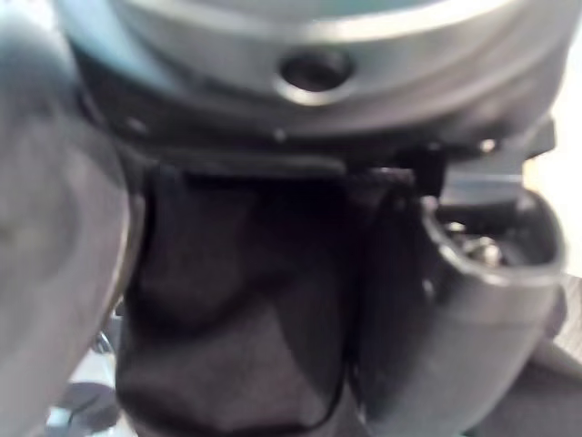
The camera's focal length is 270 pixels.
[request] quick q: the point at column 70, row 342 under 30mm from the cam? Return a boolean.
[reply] false
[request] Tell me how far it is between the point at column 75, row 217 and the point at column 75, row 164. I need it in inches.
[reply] I get 0.5in.
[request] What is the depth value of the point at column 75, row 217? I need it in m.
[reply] I'd say 0.064m.
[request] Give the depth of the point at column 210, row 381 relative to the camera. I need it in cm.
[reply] I'd say 8.0cm.
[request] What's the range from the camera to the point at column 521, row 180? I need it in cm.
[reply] It's about 5.1cm away.
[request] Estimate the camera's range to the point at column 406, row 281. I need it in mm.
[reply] It's 58mm away.
